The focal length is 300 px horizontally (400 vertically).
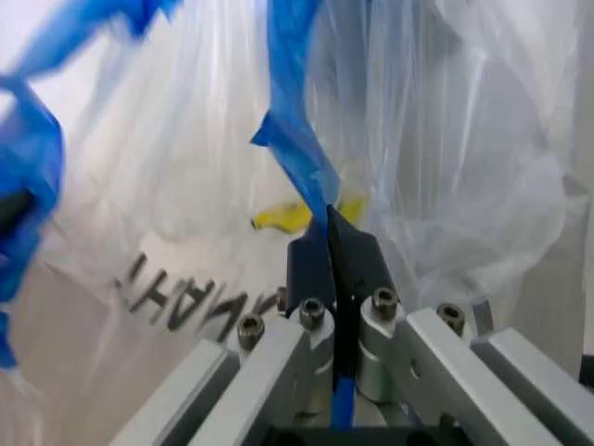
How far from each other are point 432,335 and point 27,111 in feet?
0.69

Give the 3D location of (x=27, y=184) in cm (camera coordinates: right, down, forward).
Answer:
(-13.6, -1.6, 15.2)

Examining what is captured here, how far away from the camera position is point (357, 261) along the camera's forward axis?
0.11 metres

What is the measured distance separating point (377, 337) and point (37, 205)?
17.1 centimetres

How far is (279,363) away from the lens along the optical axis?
68mm

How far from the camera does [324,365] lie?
3.40 inches

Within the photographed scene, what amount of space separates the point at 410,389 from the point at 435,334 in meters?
0.01

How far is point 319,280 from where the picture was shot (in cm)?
10.0

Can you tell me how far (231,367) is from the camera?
7.6 cm

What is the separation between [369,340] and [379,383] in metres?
0.01

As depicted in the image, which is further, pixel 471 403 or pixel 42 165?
pixel 42 165

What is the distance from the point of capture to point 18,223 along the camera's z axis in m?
0.15

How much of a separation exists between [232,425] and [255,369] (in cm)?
1.1

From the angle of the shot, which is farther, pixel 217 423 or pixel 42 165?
pixel 42 165

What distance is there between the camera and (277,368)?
6.7 centimetres

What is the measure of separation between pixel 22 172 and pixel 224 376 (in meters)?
0.15

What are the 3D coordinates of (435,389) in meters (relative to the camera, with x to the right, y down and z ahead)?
(0.033, 0.028, 0.069)

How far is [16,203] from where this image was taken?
0.15 m

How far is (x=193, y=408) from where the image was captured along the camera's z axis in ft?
0.21

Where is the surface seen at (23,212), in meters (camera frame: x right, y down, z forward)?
(-0.134, -0.005, 0.147)
